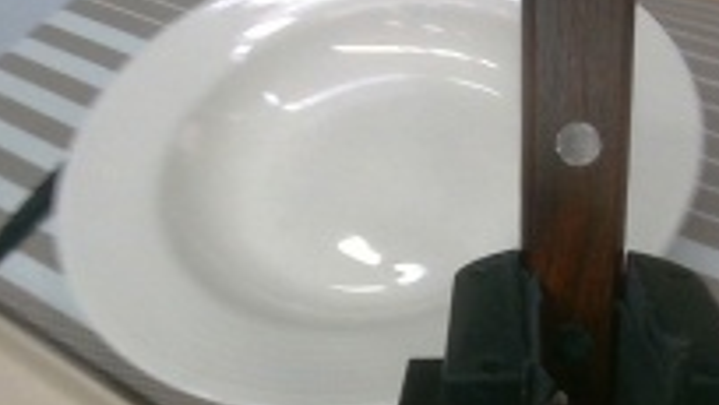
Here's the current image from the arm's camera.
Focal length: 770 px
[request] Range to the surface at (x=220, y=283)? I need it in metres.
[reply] Maybe 0.256m.
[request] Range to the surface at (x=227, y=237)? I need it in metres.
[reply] Maybe 0.277m.
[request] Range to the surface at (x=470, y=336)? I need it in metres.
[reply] Maybe 0.075m.
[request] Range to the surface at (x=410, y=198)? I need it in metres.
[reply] Maybe 0.276m.
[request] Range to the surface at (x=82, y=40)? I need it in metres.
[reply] Maybe 0.396m.
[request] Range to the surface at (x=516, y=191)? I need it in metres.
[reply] Maybe 0.266m.
